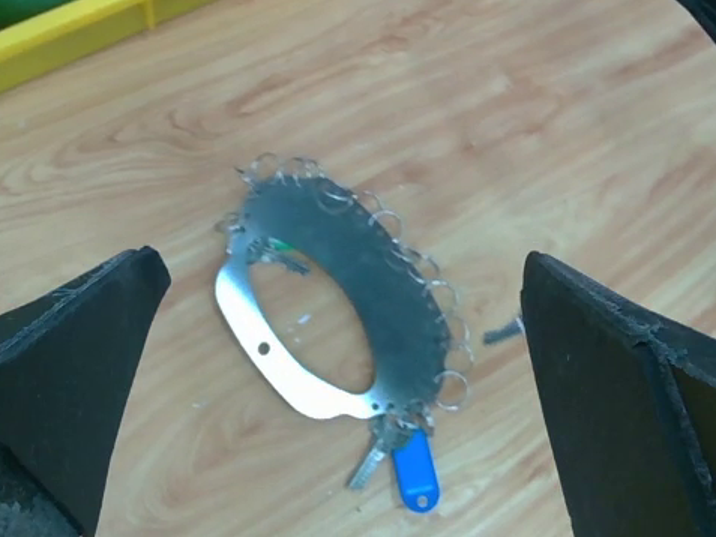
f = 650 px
What's the z-distance of the smooth blue plastic tag at <415, 461> from the camera?
A: 374 millimeters B: 185 millimeters
A
State the lateral offset of the smooth blue plastic tag at <415, 461> with respect to the gripper tips.
A: 44 millimeters left B: 44 millimeters right
B
